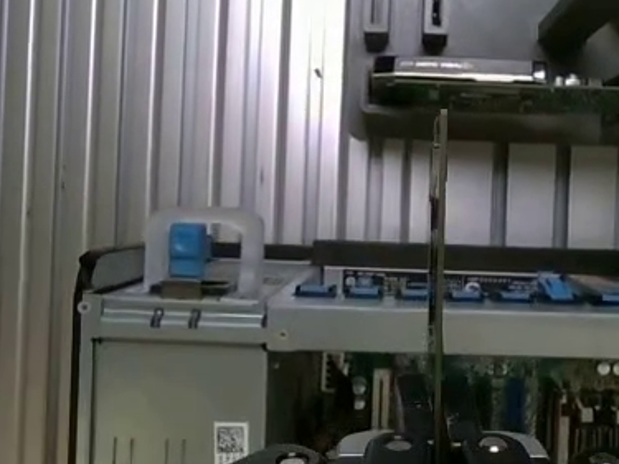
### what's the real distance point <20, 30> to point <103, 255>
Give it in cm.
24

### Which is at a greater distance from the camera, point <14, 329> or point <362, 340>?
point <14, 329>

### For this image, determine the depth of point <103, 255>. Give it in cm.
26

